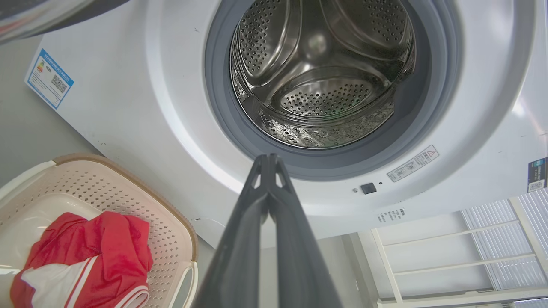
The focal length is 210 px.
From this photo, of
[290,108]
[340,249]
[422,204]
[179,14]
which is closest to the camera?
[179,14]

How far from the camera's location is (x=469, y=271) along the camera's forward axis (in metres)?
1.721

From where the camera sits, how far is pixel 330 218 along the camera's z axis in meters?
0.421

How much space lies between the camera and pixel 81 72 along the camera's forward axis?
1.112 feet

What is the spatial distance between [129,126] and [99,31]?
16.1 centimetres

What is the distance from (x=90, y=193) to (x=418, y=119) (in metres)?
0.576

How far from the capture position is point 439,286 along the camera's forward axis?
6.011 ft

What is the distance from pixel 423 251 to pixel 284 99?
2.003 m

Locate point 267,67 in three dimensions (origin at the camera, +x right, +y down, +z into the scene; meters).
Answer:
(-0.013, -0.262, 0.679)

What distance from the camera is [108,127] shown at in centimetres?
40.1

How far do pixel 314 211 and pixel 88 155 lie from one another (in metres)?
0.407

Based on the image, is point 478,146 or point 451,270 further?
point 451,270

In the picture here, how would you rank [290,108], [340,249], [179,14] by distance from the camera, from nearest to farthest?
[179,14] < [290,108] < [340,249]

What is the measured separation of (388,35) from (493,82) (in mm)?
387

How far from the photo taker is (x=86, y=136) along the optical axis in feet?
1.413

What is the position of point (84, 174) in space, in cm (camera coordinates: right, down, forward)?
(-32.0, 4.5, 35.3)

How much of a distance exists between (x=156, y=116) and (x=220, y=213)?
254 mm

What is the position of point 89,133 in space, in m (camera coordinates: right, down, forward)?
(-0.373, -0.030, 0.423)

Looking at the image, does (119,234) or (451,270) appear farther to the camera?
(451,270)

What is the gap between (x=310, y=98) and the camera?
720 millimetres

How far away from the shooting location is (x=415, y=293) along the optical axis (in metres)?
1.917

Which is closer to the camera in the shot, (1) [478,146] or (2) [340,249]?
(1) [478,146]

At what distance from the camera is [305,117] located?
29.84 inches
